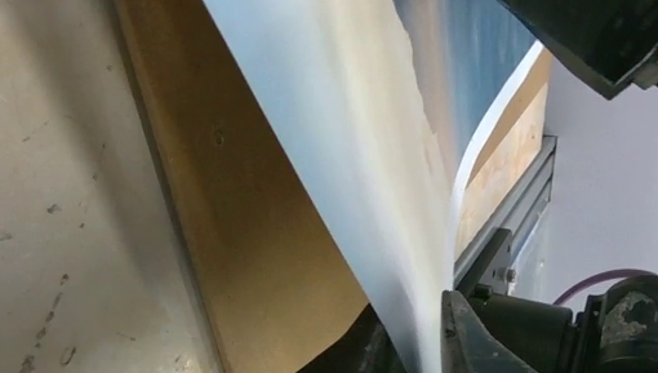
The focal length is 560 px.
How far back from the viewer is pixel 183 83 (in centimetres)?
12.4

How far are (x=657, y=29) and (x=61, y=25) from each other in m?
0.21

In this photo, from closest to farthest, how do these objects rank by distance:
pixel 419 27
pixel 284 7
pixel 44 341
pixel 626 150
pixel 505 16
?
pixel 44 341 < pixel 284 7 < pixel 419 27 < pixel 505 16 < pixel 626 150

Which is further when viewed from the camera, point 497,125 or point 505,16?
point 497,125

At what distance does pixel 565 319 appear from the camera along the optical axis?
295 millimetres

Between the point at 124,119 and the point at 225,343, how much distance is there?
0.06m

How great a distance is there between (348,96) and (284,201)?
0.04 m

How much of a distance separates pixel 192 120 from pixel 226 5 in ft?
0.08

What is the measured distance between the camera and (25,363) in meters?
0.10

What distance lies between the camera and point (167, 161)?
123 mm

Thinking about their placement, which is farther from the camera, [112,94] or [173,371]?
[173,371]

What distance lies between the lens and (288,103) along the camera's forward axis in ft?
0.41

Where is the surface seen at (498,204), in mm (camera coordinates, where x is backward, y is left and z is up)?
(-392, -123, -13)

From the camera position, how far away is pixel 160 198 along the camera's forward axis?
12.4 cm

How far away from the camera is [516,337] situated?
29.1cm

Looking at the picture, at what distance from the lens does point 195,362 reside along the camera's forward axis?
0.14m

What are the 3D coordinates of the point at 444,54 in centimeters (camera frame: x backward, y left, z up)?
(-24.5, -5.1, 5.8)

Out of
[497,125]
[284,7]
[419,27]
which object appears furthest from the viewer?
[497,125]

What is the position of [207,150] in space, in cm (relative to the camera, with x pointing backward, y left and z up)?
(-13.3, 2.7, 0.8)

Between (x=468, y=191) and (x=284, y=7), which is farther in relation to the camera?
(x=468, y=191)

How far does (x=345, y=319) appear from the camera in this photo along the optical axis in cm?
20.4

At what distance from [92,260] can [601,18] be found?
0.21 m

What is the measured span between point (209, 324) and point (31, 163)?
0.195ft
